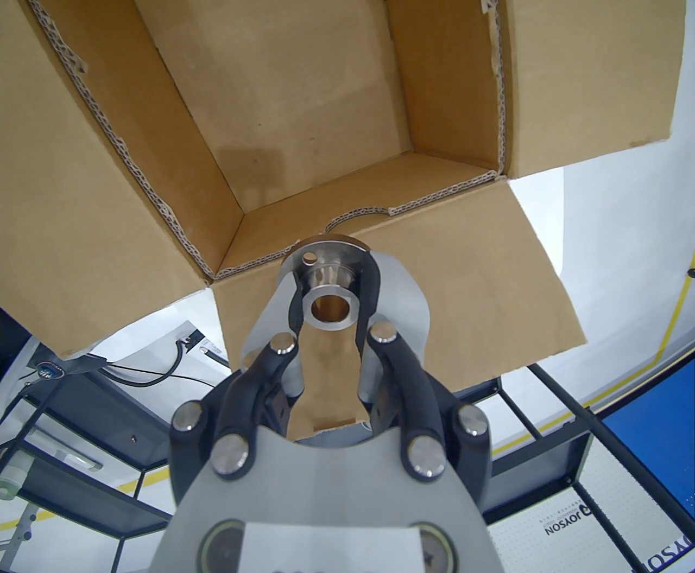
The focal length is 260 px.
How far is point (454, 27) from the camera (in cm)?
16.0
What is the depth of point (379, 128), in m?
0.286
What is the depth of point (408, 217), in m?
0.181
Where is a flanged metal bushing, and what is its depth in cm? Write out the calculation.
Pixel: (327, 315)
Opposite edges: (313, 326), (328, 234)
Size in pixels = sqrt((328 - 313)**2 + (326 - 234)**2) = 93 px
True size ~ 4.6 cm
Distance from the camera = focal length * true size / size in pixels = 260 * 4.6 / 93 = 12.9 cm
